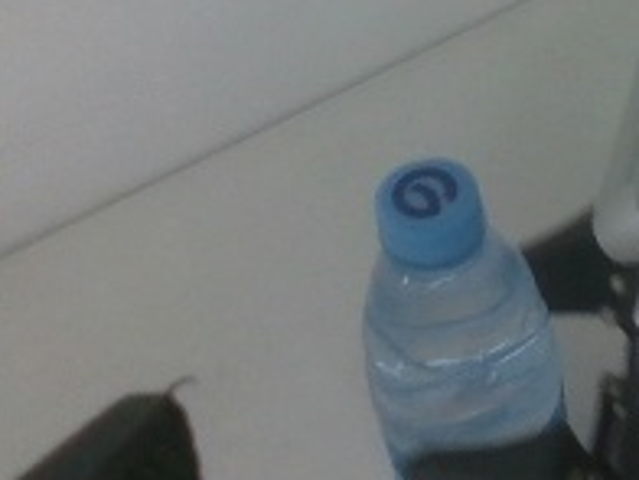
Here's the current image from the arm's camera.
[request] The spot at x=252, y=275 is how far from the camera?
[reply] roughly 64.9 cm
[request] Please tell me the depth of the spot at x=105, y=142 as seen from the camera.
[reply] roughly 67.2 cm
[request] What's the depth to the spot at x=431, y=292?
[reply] roughly 43.8 cm
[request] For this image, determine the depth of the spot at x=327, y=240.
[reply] roughly 65.2 cm
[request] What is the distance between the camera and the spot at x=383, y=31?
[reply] roughly 69.7 cm
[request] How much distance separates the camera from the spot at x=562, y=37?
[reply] roughly 70.0 cm
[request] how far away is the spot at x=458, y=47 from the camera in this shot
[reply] roughly 71.0 cm
